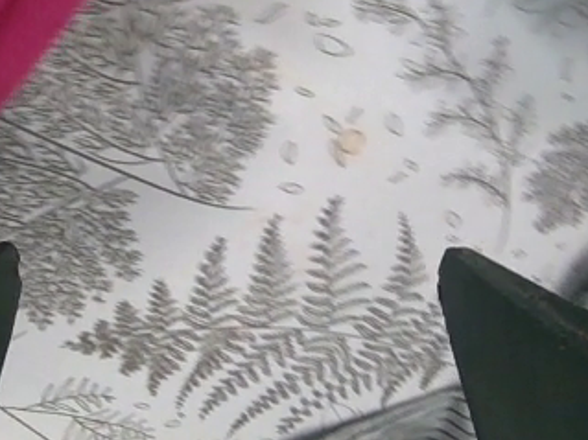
Am I right that the spot at pixel column 192, row 146 is closer to the camera than the spot at pixel column 441, row 365, or not? (Y/N)
Y
Am I right that the spot at pixel column 159, row 245 is closer to the camera than the spot at pixel column 428, row 277, or not? (Y/N)
Y
Report the point-to-point distance between the spot at pixel column 441, row 365 and the spot at pixel column 50, row 361.
approx. 15.8cm
Can you estimate how far the spot at pixel column 192, row 146 is from the spot at pixel column 227, row 159?
approx. 1.1cm
Camera distance of the spot at pixel column 227, row 159?
approx. 19.1cm
how far is it the spot at pixel column 428, row 277 to the spot at pixel column 159, row 245
approx. 10.5cm
From where this photo was taken, how far away is the spot at pixel column 50, row 361?
approx. 20.5cm
